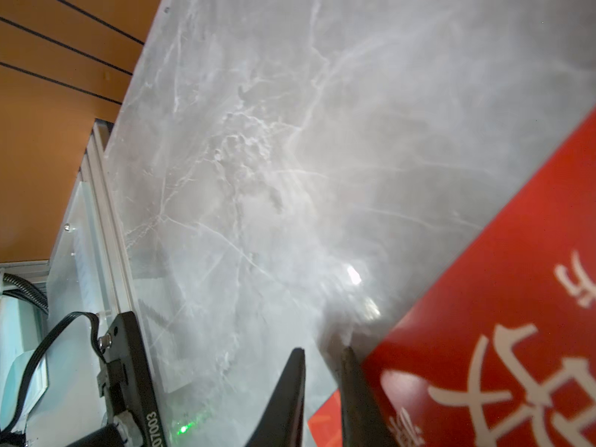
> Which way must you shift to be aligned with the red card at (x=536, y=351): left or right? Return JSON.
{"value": "right"}
